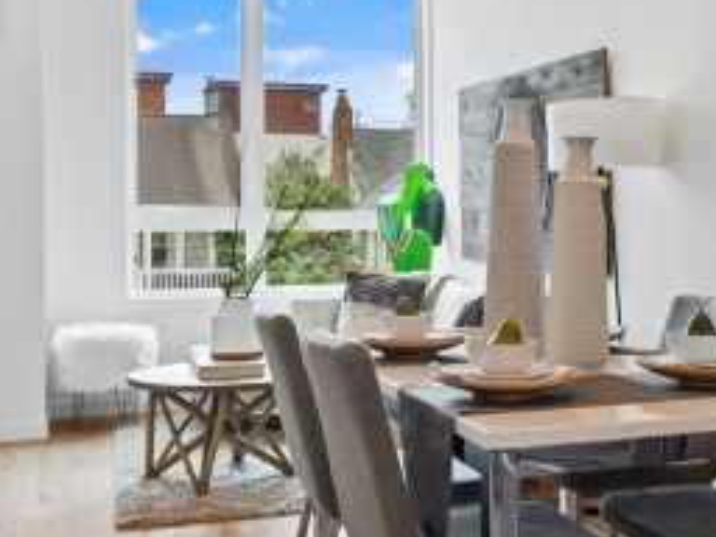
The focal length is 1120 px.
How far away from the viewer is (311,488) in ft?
8.48

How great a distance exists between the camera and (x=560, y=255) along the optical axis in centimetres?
228

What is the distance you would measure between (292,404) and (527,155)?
0.75m

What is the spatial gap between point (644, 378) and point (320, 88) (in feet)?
15.7

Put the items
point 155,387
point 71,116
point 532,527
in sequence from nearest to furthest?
1. point 532,527
2. point 155,387
3. point 71,116

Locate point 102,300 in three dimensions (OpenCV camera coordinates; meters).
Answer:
(-1.39, 0.17, 6.40)

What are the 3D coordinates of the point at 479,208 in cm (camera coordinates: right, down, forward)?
(64, -32, 584)

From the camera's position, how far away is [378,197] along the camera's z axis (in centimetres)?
687

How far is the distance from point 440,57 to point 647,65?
8.46 feet

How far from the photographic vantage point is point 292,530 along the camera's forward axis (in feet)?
13.2

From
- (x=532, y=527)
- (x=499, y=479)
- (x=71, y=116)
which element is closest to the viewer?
(x=499, y=479)

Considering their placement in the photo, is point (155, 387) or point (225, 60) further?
point (225, 60)

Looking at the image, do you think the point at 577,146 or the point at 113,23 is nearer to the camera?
the point at 577,146

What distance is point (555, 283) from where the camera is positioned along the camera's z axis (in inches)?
92.1

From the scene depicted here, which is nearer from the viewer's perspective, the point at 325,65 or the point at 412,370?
the point at 412,370

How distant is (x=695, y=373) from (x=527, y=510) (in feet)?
1.64

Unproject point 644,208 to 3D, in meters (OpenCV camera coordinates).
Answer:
(1.11, -0.23, 4.23)

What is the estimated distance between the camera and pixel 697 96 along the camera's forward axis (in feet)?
12.5

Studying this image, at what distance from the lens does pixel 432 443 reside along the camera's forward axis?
2.01m

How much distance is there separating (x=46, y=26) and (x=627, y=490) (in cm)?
459

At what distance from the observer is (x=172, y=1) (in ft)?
21.5

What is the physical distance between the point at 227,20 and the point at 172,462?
2.97 metres

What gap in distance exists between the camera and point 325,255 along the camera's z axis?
6.80 m
